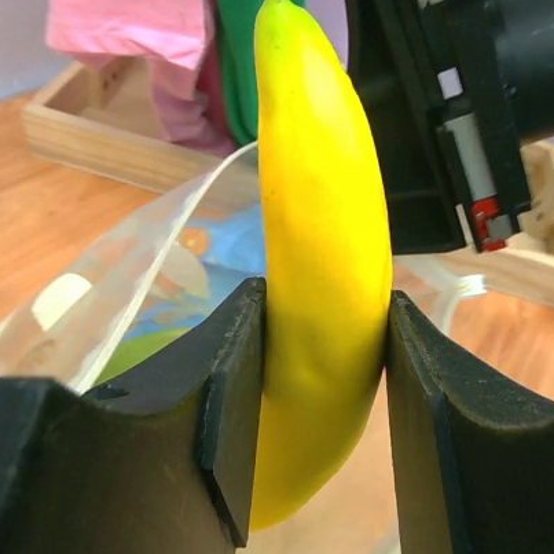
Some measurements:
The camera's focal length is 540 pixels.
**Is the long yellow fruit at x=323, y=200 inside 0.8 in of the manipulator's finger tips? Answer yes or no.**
no

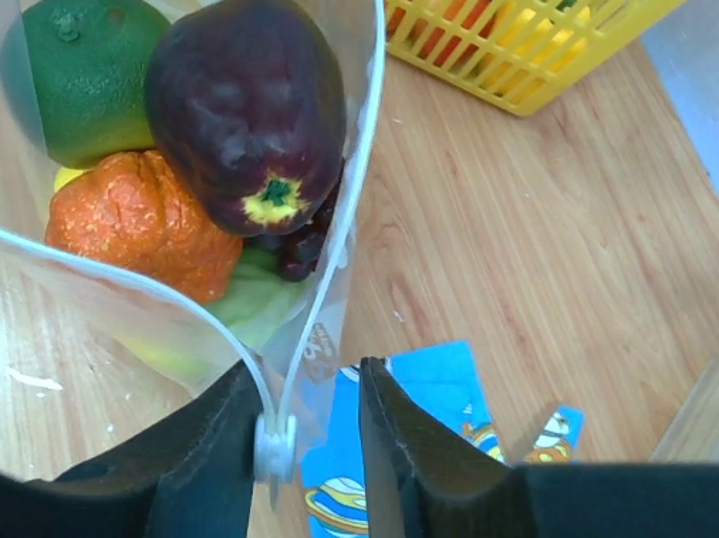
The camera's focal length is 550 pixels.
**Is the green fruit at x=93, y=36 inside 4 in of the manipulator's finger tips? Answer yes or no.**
no

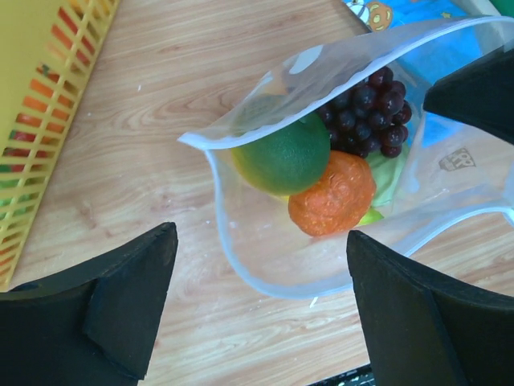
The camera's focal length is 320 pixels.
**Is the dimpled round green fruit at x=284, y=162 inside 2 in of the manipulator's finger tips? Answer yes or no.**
no

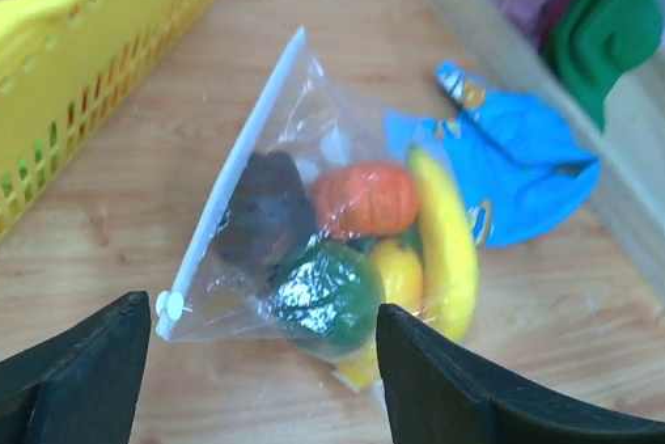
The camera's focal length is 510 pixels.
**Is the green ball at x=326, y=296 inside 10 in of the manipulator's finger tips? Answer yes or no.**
yes

